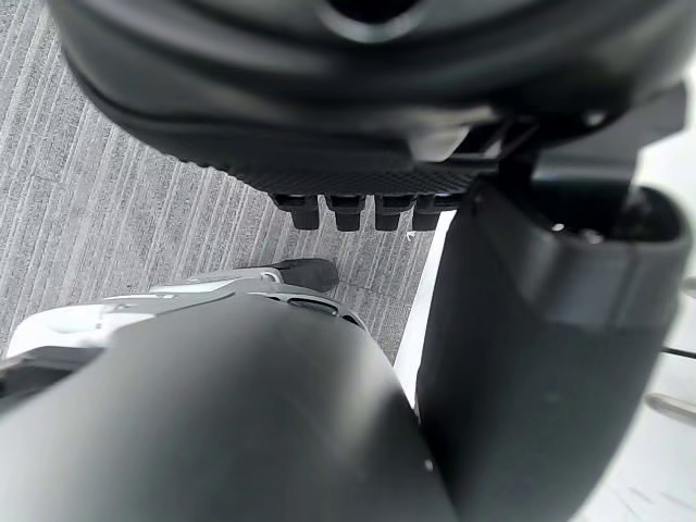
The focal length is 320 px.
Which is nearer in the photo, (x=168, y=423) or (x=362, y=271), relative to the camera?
(x=168, y=423)

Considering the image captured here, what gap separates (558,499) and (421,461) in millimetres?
29

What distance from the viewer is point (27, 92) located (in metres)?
0.54

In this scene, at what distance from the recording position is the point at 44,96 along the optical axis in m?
0.55

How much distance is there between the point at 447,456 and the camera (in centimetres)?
6.5

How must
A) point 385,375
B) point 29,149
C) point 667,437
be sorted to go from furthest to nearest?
point 29,149 > point 667,437 > point 385,375

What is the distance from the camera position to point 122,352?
6.4 centimetres

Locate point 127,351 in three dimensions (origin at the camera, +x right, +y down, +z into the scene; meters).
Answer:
(-0.047, 0.015, 0.065)

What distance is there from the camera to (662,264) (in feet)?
0.15

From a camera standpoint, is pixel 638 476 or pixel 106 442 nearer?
pixel 106 442

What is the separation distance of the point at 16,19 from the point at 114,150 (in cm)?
28.8

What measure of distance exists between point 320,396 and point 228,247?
1.904 ft

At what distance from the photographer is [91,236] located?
1.862 ft

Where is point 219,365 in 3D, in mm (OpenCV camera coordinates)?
(-27, 17, 62)

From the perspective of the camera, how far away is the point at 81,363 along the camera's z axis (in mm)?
66

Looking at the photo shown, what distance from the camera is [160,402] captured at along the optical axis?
5.3 centimetres

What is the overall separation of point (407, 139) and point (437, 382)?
5.2 centimetres

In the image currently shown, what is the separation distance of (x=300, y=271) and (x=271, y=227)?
0.383ft

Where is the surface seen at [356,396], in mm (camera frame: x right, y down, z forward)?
(-1, 25, 68)

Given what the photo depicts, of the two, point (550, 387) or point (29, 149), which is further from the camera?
point (29, 149)

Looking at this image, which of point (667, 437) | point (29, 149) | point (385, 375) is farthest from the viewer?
point (29, 149)

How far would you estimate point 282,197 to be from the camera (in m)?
0.11
